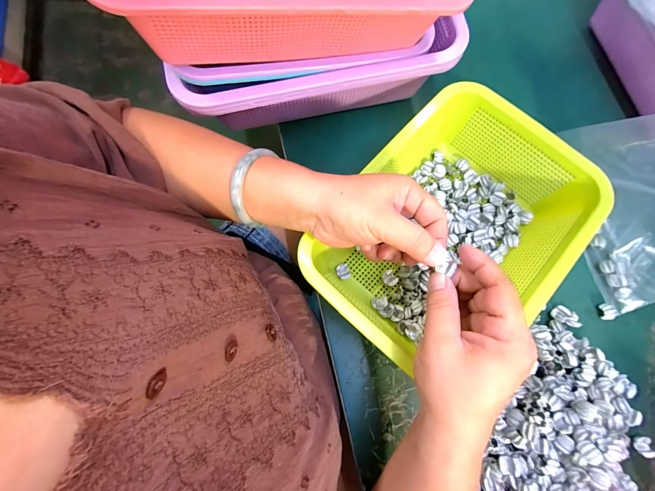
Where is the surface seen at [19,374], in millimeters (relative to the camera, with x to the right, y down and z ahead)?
(-122, 51, 115)

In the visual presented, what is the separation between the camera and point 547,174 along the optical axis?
1.011 ft

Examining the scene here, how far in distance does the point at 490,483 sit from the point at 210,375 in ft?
0.909

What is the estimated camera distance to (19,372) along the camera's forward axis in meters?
0.115

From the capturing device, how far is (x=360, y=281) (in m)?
0.323

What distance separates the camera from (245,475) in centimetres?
15.6

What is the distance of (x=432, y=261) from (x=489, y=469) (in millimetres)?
211

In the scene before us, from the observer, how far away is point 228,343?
0.580 ft

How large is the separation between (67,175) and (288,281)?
0.201 metres

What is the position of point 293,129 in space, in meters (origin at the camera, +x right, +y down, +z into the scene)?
(-0.043, -0.147, 0.369)

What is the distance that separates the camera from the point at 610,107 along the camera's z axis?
383mm

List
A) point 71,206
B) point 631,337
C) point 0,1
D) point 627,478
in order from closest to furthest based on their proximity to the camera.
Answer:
point 71,206, point 627,478, point 631,337, point 0,1

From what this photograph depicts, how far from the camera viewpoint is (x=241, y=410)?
17.5cm

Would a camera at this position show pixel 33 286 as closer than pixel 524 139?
Yes

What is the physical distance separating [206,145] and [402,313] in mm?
245

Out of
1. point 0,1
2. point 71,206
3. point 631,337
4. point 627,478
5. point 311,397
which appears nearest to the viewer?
point 71,206

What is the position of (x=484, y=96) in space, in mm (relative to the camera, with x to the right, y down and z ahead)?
(160, -151, 297)

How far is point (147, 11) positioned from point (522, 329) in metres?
0.307

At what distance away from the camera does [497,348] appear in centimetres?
17.4

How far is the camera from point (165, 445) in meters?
0.142

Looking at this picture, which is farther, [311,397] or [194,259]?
[311,397]

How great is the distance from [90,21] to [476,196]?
5.669 ft

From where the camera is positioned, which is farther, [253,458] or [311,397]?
[311,397]
